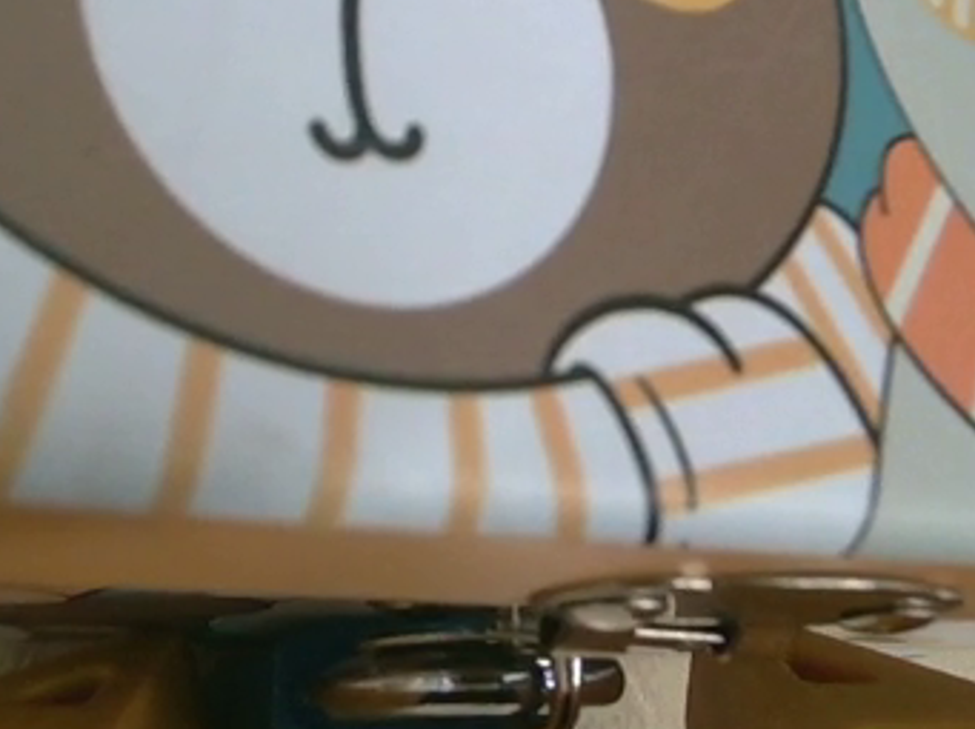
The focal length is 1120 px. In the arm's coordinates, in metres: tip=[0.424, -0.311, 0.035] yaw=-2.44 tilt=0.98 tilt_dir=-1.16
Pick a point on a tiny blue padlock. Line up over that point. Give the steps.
Tiny blue padlock: pixel (381, 707)
Where the gripper would land: (435, 668)
Offset right in the image ≈ -0.011 m
Offset up in the image ≈ -0.005 m
Image right, in the arm's axes = (cos(yaw), sin(yaw)) = (cos(-2.44), sin(-2.44)) = (-0.764, -0.645)
Image up, in the arm's axes = (-sin(yaw), cos(yaw)) = (0.645, -0.764)
Move = offset right × image right + offset up × image up = -0.011 × (-0.764, -0.645) + (-0.005) × (0.645, -0.764) = (0.005, 0.011) m
New position = tip + move = (0.424, -0.311) + (0.005, 0.011) = (0.429, -0.300) m
Length of the move = √(0.005² + 0.011²) = 0.012 m
Lined up to begin with (within 0.02 m)? 0.012 < 0.02, so yes
